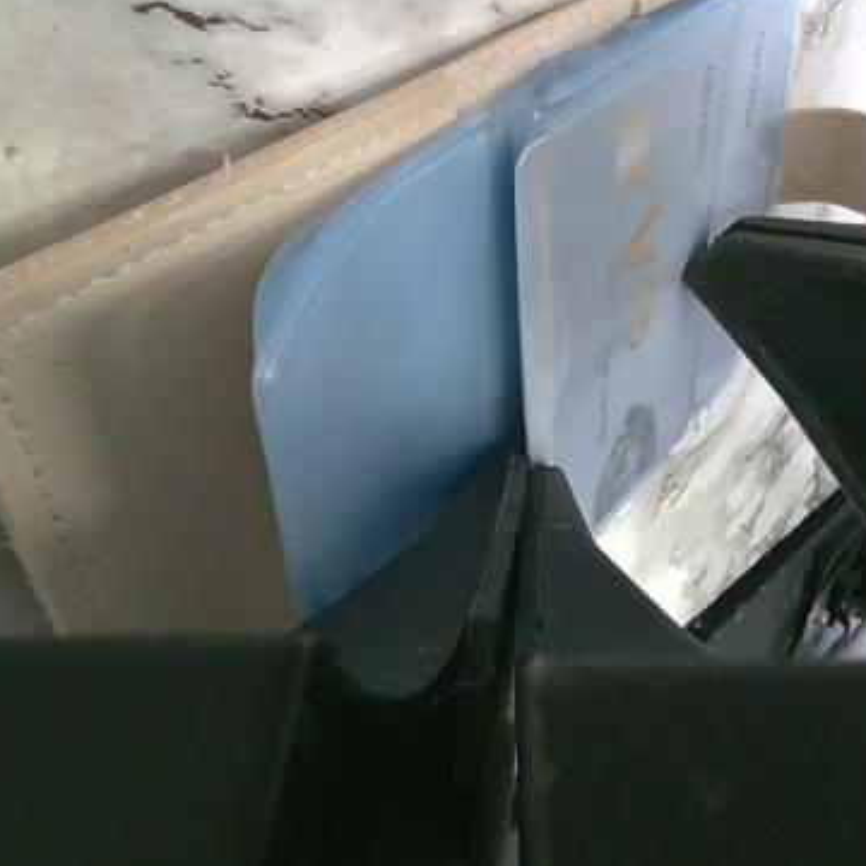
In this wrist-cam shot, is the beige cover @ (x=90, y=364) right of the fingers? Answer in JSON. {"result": false}
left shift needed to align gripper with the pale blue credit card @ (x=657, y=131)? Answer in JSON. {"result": false}
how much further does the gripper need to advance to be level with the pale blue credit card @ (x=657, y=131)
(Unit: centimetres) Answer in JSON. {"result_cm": 3.6}
